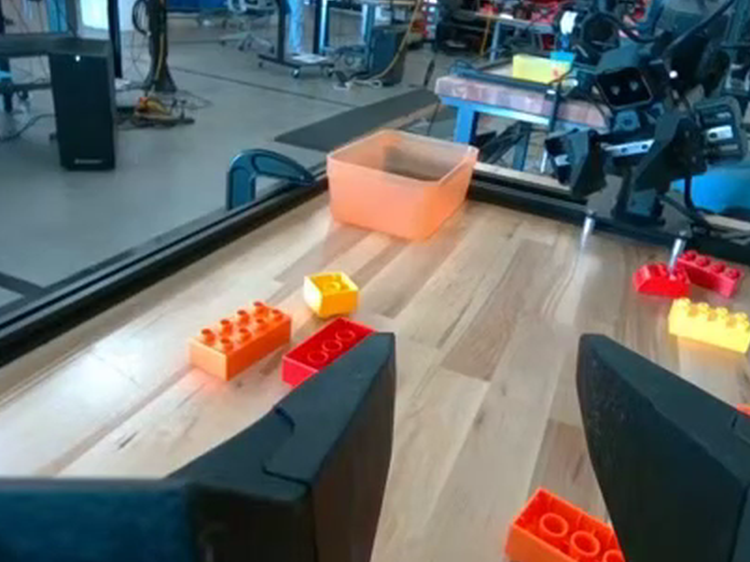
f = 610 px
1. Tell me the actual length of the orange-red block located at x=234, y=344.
The longest side of the orange-red block located at x=234, y=344 is approximately 0.064 metres.
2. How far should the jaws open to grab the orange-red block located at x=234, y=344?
Measured across, the orange-red block located at x=234, y=344 comes to 0.035 metres.
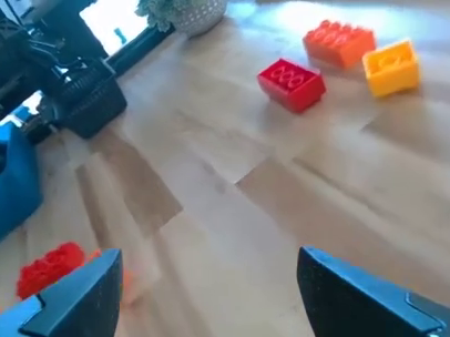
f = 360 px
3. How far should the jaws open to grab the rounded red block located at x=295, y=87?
Measured across, the rounded red block located at x=295, y=87 comes to 0.039 metres.
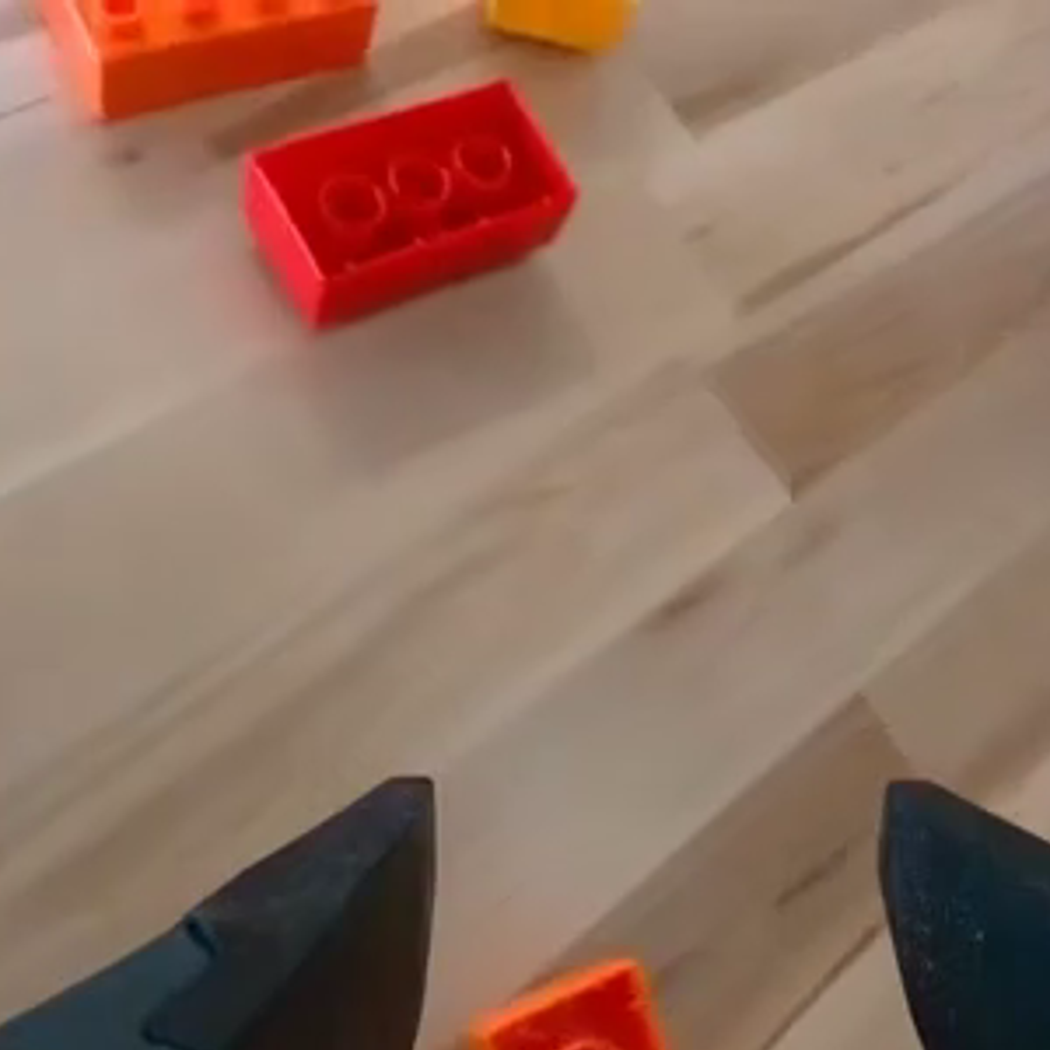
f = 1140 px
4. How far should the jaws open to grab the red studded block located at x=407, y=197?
Measured across, the red studded block located at x=407, y=197 comes to 0.035 metres.
